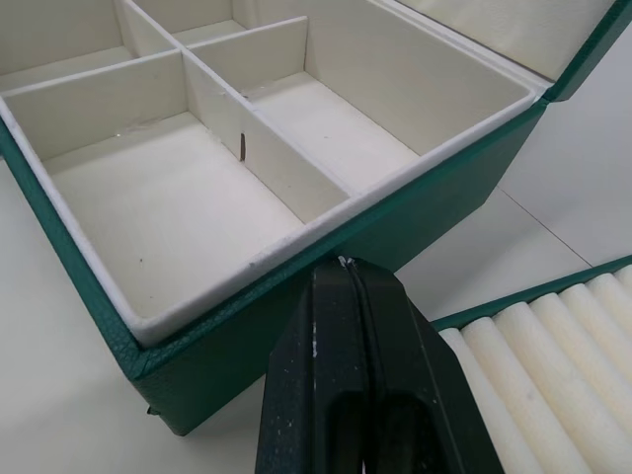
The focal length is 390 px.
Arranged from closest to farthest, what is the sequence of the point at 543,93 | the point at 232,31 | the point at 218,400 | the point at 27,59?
the point at 218,400 < the point at 543,93 < the point at 27,59 < the point at 232,31

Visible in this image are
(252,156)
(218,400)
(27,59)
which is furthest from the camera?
(27,59)

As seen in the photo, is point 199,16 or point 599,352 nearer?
point 599,352

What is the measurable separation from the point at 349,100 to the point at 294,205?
90 mm

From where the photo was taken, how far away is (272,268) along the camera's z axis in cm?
8.7

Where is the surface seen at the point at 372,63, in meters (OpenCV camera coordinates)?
(0.029, -0.087, 0.194)

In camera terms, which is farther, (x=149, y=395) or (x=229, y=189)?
(x=229, y=189)

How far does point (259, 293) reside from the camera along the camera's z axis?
84 millimetres

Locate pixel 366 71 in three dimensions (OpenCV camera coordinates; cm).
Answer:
(2.6, -8.5, 20.0)

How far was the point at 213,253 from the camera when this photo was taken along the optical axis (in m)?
0.15

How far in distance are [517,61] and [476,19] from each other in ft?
0.08

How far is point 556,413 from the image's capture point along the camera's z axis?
0.389ft

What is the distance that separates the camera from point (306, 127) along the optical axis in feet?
0.66

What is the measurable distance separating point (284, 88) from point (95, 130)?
10.1 cm

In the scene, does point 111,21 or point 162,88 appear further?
point 111,21

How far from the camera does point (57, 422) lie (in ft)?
0.36

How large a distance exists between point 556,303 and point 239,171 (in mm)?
140

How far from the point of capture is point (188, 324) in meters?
0.08

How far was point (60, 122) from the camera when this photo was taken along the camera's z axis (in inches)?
6.50

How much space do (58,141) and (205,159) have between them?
64 millimetres

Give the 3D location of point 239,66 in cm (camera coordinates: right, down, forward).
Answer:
(-4.0, -8.9, 20.1)

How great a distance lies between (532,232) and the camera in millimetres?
180

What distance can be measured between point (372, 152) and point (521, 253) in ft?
0.28
